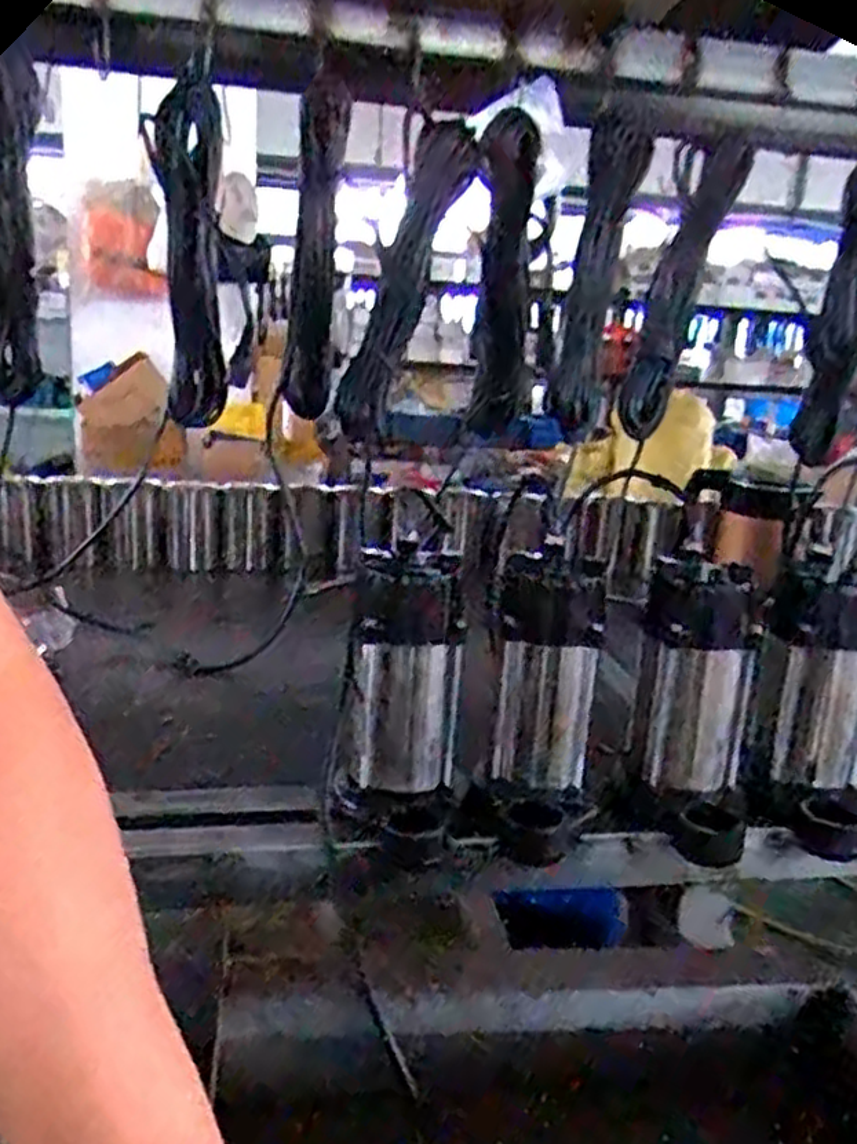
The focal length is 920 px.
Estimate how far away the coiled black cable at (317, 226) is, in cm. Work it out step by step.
Opposite edges: (328, 75), (301, 418)
Real size ≈ 37.1 cm
Size in the image = √((328 − 301)² + (418 − 75)²) = 344 px
Distance = focal length × real size / size in the image = 920 × 37.1 / 344 = 99.2 cm
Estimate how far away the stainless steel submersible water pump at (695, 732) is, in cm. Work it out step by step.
Opposite edges: (703, 558), (689, 863)
Real size ≈ 27.5 cm
Size in the image = √((703 − 689)² + (863 − 558)²) = 305 px
Distance = focal length × real size / size in the image = 920 × 27.5 / 305 = 83.0 cm
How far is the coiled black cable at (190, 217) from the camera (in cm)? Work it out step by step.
Opposite edges: (181, 71), (186, 430)
Real size ≈ 39.1 cm
Size in the image = √((186 − 181)² + (430 − 71)²) = 359 px
Distance = focal length × real size / size in the image = 920 × 39.1 / 359 = 100.2 cm
